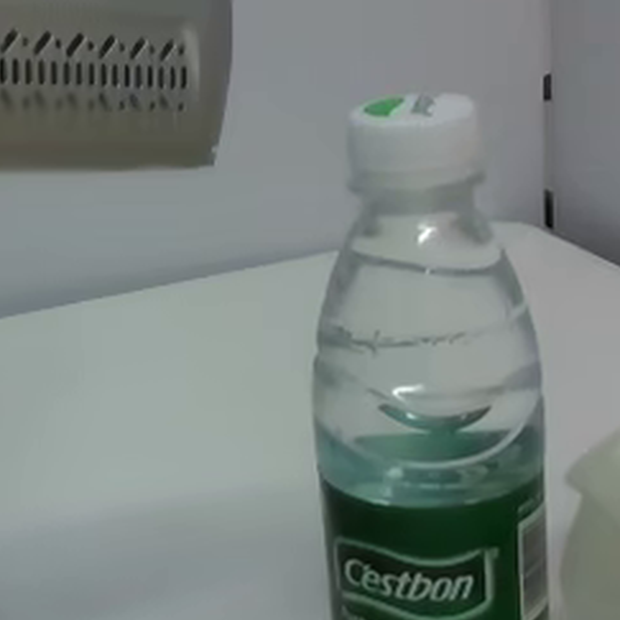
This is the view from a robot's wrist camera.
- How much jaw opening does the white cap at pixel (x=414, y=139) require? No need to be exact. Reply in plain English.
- It measures about 3cm.
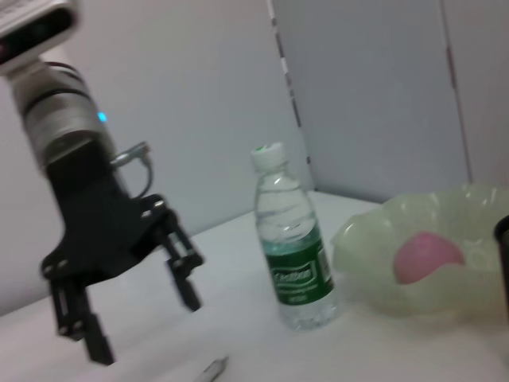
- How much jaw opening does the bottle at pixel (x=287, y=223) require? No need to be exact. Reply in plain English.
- It measures about 6cm.
